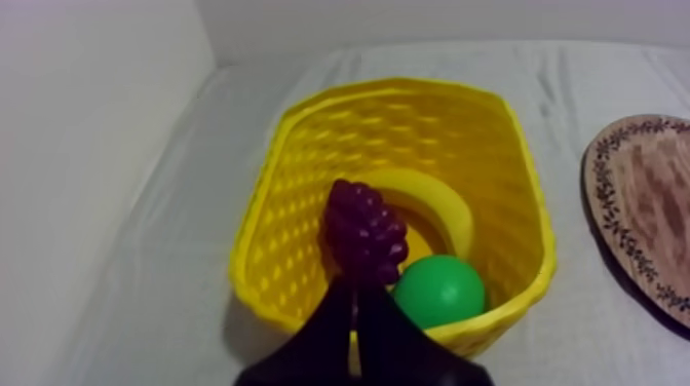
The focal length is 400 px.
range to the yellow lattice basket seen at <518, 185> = 26.8 cm
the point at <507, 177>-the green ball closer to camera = the green ball
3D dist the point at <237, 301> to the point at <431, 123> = 23.3 cm
